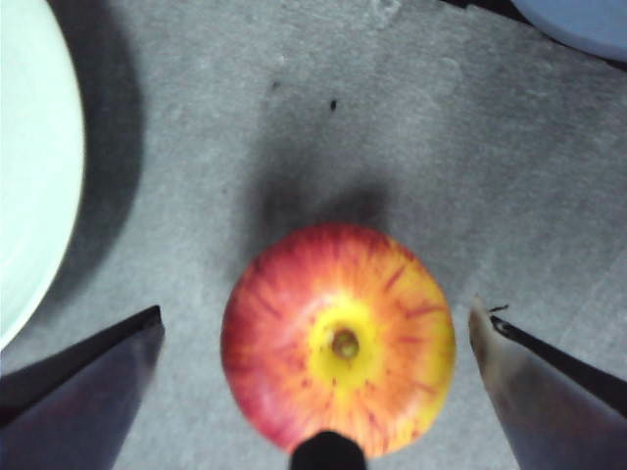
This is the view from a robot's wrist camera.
Question: If the gripper had to move its fingertip point to the apple, what x, y, z displacement in metres along the camera axes (x right, y down, z forward) would that be?
Answer: (0.005, 0.003, -0.014)

